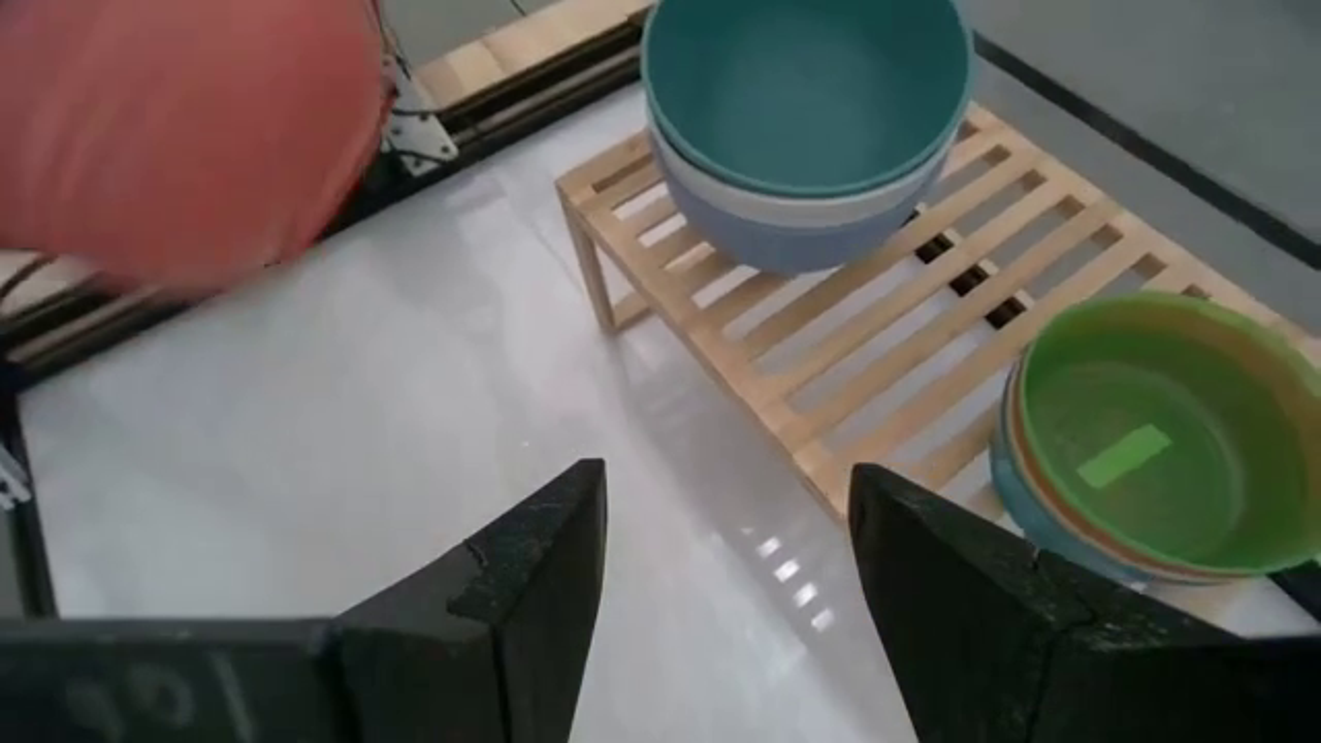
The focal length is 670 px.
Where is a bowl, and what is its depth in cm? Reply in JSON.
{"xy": [806, 91], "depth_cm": 34.3}
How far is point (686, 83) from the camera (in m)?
0.331
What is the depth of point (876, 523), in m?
0.091
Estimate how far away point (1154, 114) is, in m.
1.673
